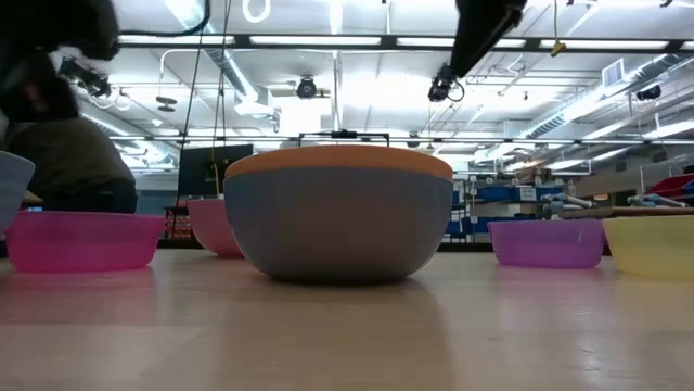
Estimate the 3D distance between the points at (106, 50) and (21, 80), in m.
0.078
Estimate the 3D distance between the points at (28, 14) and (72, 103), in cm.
9.4
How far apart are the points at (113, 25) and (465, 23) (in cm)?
35.1
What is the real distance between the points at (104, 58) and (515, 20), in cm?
45.0
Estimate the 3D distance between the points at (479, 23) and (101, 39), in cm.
37.0
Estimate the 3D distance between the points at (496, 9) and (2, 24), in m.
0.409
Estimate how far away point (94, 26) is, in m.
0.330
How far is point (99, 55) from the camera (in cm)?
35.9
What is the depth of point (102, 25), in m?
0.329
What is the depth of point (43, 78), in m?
0.326
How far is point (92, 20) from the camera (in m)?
0.326
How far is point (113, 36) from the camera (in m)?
0.351
